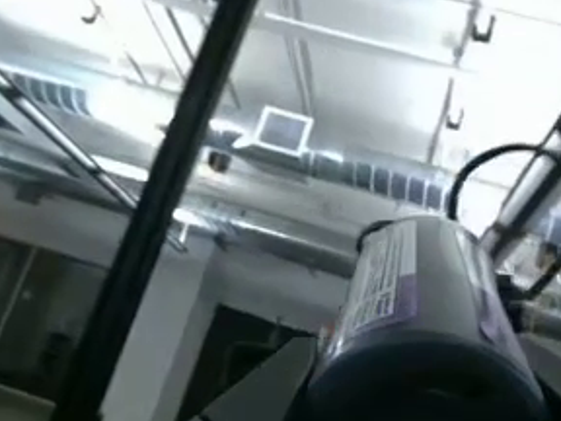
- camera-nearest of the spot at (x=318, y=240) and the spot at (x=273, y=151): The spot at (x=273, y=151).
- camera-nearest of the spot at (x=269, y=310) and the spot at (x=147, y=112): The spot at (x=147, y=112).
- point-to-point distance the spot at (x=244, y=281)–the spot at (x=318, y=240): 0.8 metres.
